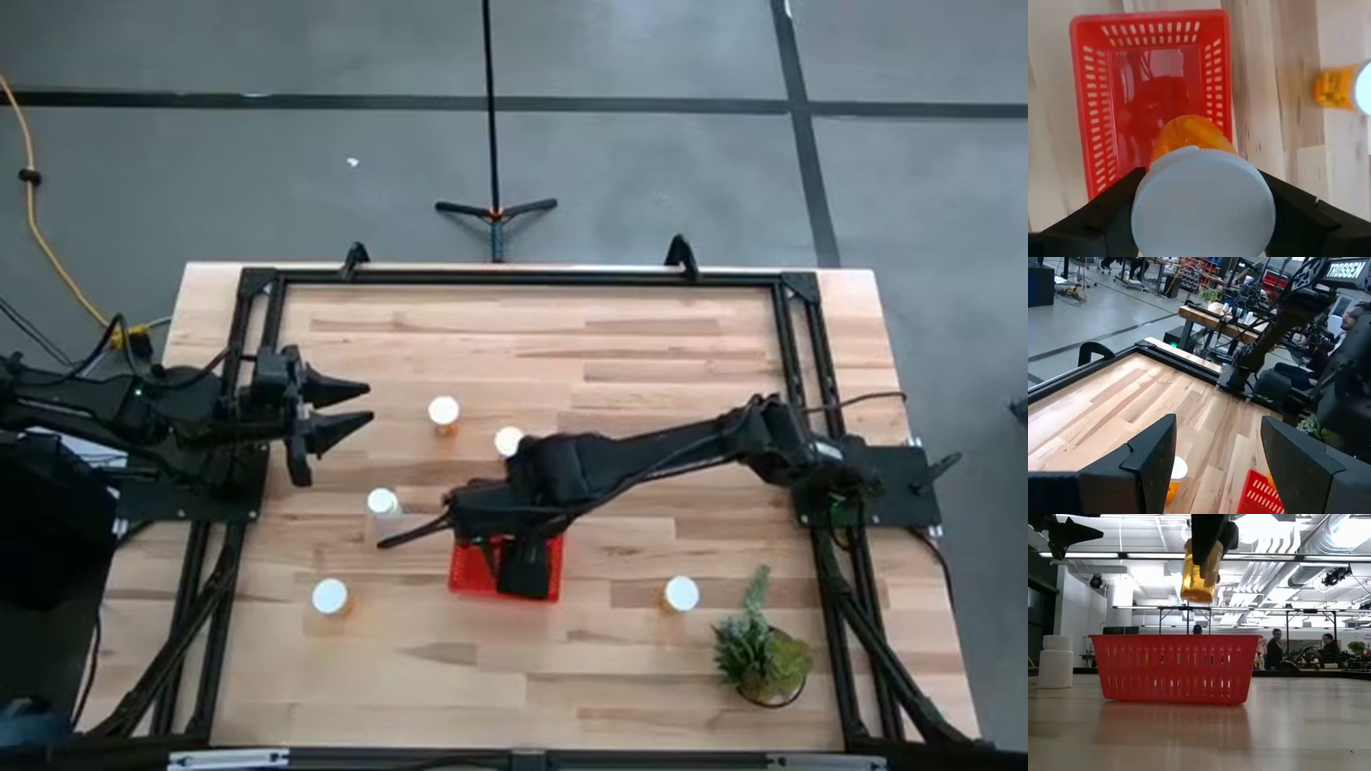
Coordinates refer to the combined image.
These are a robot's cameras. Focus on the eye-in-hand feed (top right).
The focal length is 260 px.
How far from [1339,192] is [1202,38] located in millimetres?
210

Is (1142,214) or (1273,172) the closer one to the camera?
(1142,214)

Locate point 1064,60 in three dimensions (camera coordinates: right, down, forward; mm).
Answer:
(-125, -62, 228)

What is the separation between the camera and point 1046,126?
235 mm

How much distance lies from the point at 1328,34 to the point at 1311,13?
0.025 meters

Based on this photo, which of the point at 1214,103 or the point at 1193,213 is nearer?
the point at 1193,213

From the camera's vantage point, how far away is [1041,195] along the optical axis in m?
0.243

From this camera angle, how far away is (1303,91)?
0.852ft

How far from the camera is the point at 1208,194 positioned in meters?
0.076

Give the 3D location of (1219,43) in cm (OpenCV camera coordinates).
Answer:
(1.5, -6.4, 19.7)

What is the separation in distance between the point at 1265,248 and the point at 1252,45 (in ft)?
0.664

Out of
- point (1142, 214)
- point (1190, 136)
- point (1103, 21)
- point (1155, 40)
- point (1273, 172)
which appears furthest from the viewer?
point (1273, 172)

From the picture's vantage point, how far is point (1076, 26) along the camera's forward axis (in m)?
0.174

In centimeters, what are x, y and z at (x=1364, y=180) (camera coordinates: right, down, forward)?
(17.0, 5.4, 28.1)

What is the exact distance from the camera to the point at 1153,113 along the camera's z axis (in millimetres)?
243

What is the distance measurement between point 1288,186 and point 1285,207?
12 mm

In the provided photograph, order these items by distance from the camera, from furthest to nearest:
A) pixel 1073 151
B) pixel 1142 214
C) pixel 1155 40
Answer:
pixel 1073 151 → pixel 1155 40 → pixel 1142 214

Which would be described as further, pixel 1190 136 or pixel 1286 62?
pixel 1286 62

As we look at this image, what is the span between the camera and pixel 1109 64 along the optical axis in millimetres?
231

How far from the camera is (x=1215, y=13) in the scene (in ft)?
0.596

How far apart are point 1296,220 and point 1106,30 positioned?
181 mm

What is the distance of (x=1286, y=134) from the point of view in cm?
26.4

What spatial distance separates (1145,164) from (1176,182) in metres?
0.182
